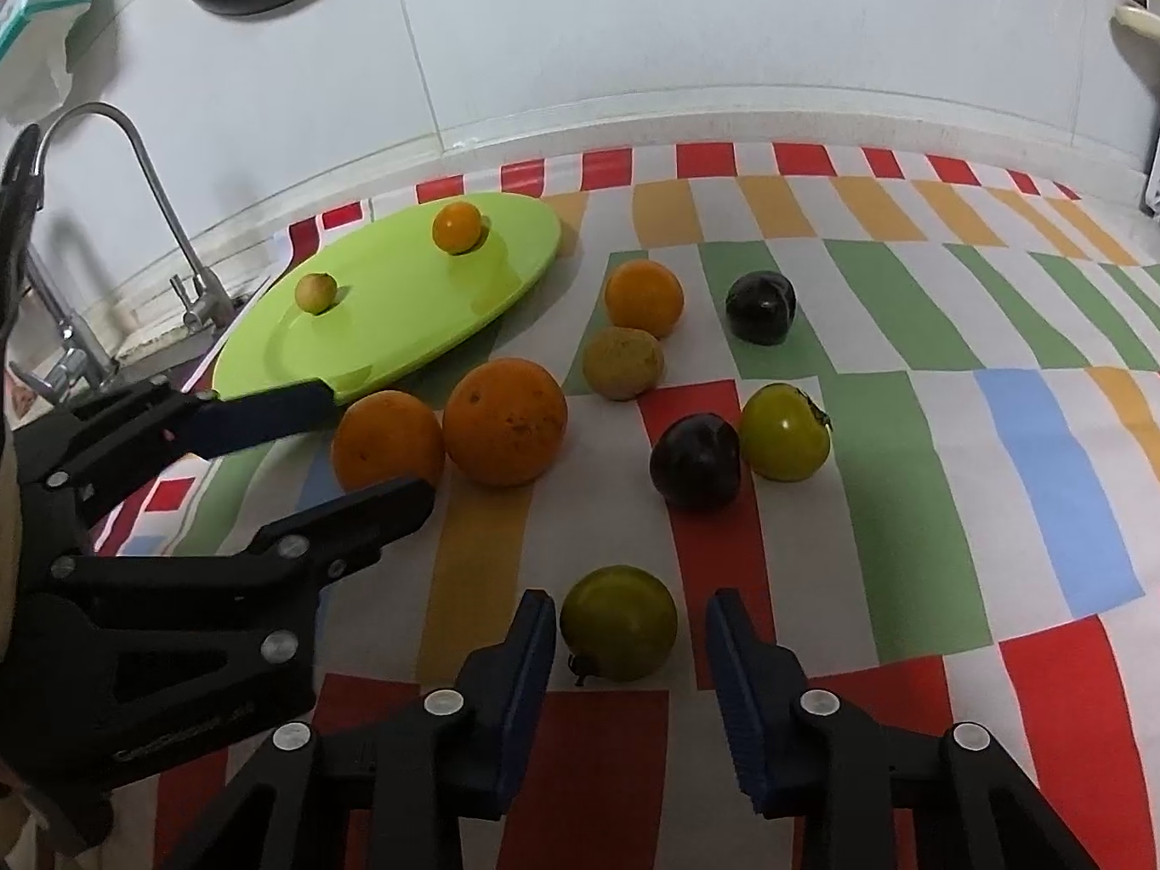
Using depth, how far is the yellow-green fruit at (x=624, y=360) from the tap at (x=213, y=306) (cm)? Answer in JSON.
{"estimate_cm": 39.4}
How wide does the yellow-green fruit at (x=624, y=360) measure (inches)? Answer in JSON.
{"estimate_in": 1.1}
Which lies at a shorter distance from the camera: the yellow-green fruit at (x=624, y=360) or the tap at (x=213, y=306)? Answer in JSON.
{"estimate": "yellow-green fruit"}
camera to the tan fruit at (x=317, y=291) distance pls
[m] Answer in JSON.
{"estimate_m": 0.261}
